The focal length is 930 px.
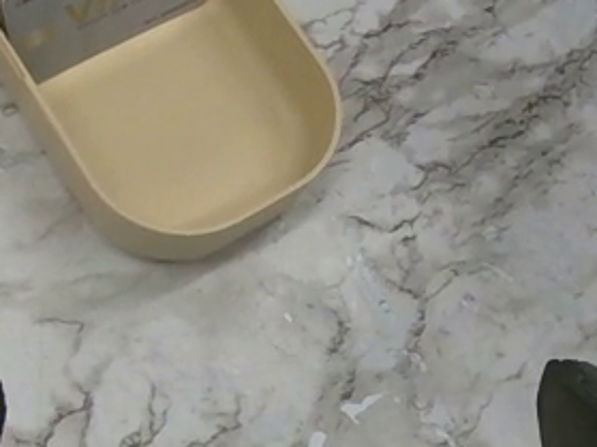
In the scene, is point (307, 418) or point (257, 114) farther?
point (257, 114)

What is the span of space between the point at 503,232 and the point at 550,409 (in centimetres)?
26.5

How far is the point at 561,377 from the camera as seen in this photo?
140 millimetres

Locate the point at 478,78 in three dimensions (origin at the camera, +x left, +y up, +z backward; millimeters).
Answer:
(-82, 66, -425)

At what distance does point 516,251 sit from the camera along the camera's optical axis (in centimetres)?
40.0

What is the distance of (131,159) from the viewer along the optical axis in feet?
1.202

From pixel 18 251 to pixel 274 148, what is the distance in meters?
0.108

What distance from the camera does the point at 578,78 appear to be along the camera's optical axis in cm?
43.9

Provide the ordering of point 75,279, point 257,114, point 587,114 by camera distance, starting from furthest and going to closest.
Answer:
1. point 587,114
2. point 257,114
3. point 75,279

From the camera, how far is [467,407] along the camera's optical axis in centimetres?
37.2

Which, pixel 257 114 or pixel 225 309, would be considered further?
pixel 257 114

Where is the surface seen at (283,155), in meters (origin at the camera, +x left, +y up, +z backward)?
(0.006, 0.027, -0.379)

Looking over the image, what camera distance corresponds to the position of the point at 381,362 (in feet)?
1.212

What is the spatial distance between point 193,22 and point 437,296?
153mm

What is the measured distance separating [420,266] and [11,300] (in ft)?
0.535

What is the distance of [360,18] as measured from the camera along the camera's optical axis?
420 mm

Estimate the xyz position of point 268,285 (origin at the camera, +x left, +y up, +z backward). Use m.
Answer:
(0.012, -0.025, -0.368)

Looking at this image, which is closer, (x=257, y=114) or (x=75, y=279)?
(x=75, y=279)

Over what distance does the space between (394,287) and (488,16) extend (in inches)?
5.69

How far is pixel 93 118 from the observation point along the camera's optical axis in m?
0.368

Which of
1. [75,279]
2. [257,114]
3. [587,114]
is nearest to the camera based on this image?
[75,279]

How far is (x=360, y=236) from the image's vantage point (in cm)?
38.5
